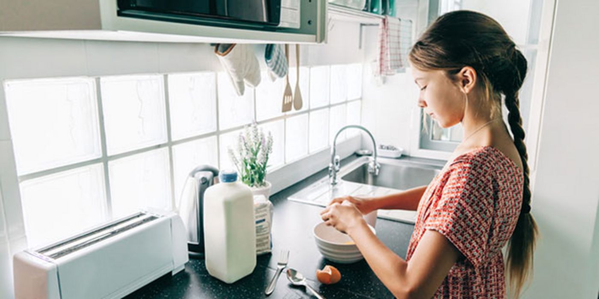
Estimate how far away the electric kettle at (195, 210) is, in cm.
123.1
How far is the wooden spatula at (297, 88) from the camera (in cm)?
193.9
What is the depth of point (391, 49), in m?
2.260
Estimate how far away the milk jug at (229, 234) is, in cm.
109.3
